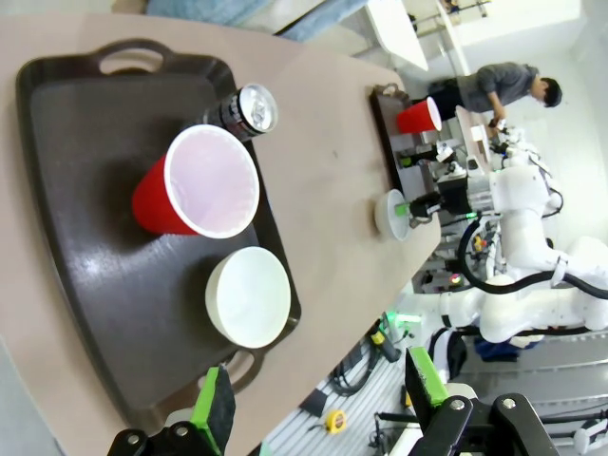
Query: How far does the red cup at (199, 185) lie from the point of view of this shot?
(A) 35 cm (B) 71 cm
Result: A
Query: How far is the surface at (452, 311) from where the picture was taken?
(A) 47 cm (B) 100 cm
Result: B
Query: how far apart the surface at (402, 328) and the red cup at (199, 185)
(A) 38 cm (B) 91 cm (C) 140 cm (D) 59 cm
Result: B
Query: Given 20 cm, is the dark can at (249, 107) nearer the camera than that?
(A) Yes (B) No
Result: B
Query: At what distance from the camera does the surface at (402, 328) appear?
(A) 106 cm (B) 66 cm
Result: A
